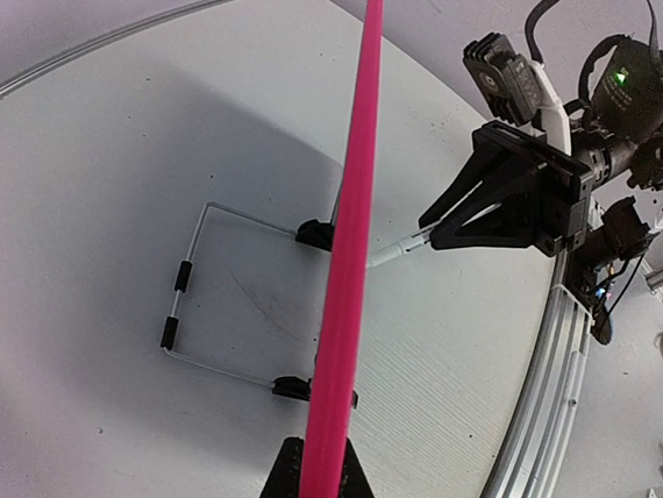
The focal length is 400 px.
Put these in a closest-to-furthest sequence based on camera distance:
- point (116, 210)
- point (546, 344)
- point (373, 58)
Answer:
point (373, 58)
point (116, 210)
point (546, 344)

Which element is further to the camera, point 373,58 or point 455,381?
point 455,381

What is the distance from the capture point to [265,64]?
527mm

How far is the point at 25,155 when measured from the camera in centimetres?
32.3

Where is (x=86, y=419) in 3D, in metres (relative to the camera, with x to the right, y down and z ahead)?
(-0.191, 0.134, 0.249)

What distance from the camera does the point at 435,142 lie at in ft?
1.927

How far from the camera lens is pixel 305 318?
14.45 inches

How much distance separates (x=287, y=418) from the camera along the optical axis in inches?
12.41

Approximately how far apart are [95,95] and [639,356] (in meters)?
0.946

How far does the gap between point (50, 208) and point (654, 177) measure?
54.0 centimetres

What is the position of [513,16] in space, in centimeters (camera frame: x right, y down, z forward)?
(33.2, -41.8, 58.1)

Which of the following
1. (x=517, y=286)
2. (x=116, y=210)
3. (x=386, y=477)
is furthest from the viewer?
(x=517, y=286)

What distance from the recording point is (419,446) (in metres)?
0.347

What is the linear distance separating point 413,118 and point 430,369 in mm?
391

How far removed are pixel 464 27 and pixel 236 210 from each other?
0.574 metres

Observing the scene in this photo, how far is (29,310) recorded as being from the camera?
26.7 cm

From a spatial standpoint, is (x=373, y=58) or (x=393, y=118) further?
(x=393, y=118)

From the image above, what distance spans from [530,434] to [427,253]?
25.6 centimetres

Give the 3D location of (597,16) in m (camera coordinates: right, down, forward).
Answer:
(0.460, -0.397, 0.494)

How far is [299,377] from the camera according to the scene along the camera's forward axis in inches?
13.53

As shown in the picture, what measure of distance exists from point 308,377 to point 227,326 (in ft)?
0.281

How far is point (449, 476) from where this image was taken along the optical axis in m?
0.343
